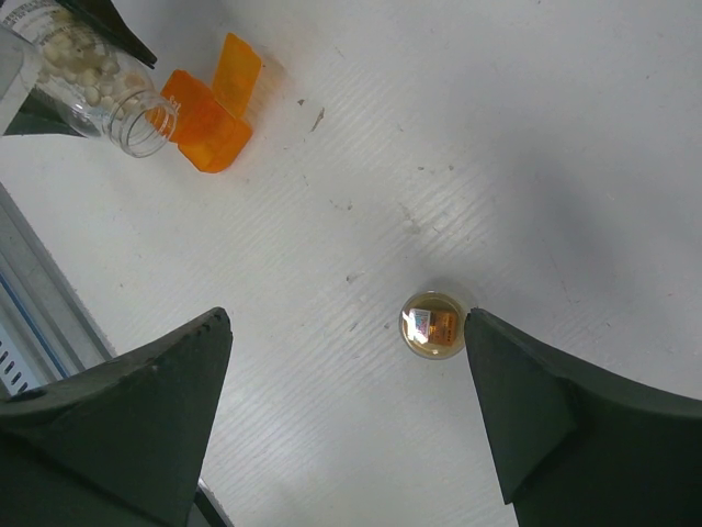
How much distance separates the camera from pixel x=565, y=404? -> 8.1 centimetres
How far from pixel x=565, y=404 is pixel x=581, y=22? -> 21.2 centimetres
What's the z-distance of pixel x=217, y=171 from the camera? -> 27.4 centimetres
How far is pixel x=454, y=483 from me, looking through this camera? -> 25.1 centimetres
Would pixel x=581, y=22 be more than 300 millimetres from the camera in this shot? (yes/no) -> no
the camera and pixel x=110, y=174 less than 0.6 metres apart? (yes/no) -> yes
